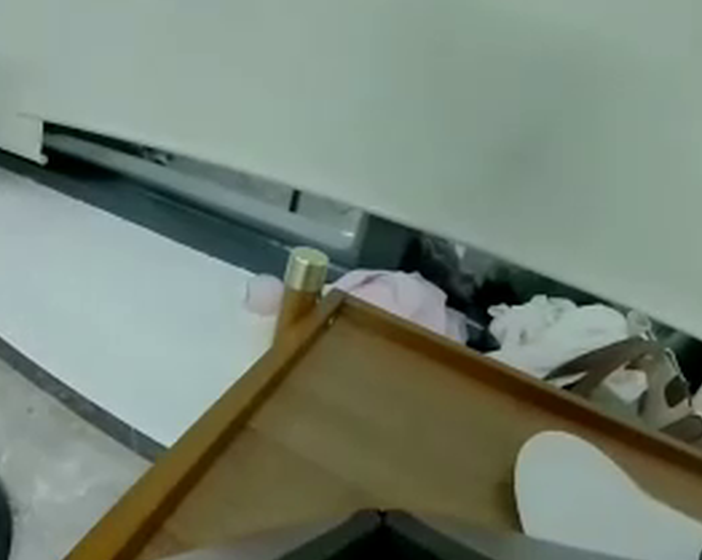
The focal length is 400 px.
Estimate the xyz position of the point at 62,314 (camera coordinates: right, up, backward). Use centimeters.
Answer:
(-60.4, -6.2, -75.3)

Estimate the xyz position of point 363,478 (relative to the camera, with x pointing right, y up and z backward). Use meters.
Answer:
(0.005, -0.088, -0.165)

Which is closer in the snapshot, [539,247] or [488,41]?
[488,41]

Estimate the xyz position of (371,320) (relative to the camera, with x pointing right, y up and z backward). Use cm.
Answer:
(1.3, -2.7, -27.1)

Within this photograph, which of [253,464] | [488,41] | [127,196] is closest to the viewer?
[253,464]

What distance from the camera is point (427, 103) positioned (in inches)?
21.94

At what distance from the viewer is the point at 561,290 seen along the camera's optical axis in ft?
2.115

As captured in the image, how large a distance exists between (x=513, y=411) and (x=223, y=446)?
0.179 m

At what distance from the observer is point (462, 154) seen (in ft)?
1.888

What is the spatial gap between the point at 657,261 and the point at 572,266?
0.147 meters

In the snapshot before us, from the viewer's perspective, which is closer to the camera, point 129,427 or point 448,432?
point 448,432

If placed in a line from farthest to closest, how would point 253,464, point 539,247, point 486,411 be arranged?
point 539,247, point 486,411, point 253,464

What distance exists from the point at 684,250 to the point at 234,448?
27.94 inches

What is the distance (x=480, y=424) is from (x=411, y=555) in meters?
0.153

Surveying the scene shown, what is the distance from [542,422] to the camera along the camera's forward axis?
23.5 cm

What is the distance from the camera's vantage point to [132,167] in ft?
3.449

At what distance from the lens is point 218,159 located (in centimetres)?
67.6

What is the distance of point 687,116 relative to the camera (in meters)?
0.455

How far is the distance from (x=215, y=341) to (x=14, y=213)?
0.648m

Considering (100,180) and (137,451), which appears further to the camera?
(100,180)

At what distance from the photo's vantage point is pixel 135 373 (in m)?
0.739

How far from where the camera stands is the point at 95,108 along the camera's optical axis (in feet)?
2.269

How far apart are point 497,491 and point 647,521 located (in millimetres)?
76
